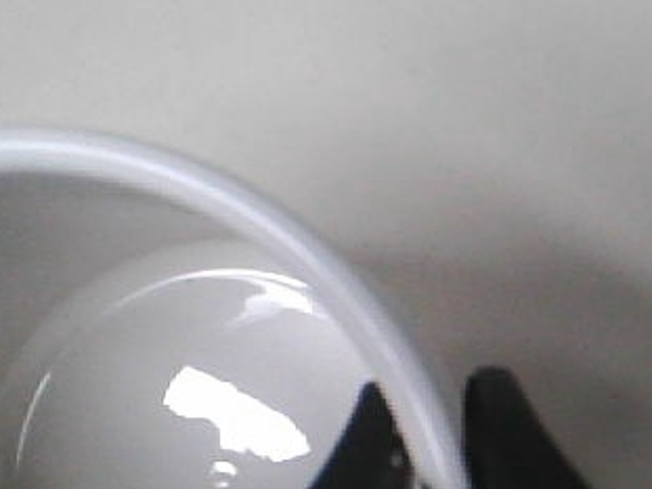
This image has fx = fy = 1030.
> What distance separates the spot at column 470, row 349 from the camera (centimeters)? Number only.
22.2
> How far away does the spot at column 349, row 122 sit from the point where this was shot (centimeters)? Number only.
23.4
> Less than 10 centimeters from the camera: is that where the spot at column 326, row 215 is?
No.
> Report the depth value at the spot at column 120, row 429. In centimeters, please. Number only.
17.5
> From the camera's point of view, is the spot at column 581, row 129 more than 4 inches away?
Yes.
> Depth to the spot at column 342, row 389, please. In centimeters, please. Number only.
17.2
